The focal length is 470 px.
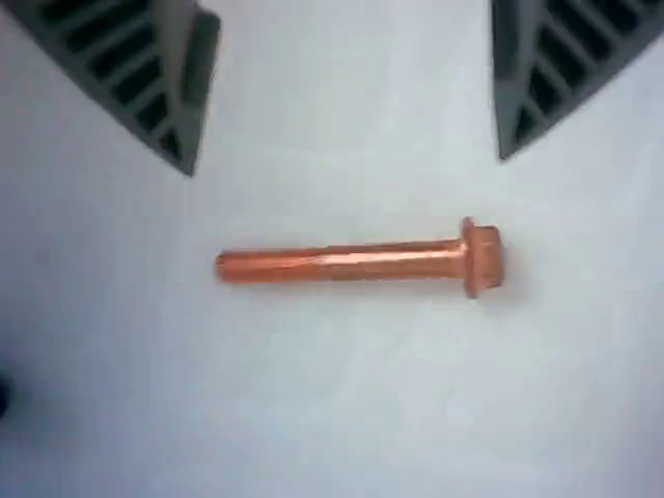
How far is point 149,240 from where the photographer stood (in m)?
0.244

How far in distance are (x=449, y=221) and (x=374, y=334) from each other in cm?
7.0

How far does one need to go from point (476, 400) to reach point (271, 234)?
0.137 m

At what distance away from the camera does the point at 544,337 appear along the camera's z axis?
9.38 inches

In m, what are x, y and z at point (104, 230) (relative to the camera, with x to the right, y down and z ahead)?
(-0.118, -0.009, 0.245)

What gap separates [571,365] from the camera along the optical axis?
0.239m

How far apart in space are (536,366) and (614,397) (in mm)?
43

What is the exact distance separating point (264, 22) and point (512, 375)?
214 millimetres

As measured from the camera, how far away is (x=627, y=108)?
0.219 meters

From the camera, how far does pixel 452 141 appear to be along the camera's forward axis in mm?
229

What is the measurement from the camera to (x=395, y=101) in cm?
22.8

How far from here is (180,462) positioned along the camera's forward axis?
257mm

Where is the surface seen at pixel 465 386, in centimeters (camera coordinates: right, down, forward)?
(7.0, 7.2, 24.4)

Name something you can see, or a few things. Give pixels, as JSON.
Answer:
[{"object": "bolt", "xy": [358, 260]}]

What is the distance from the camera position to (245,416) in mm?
254
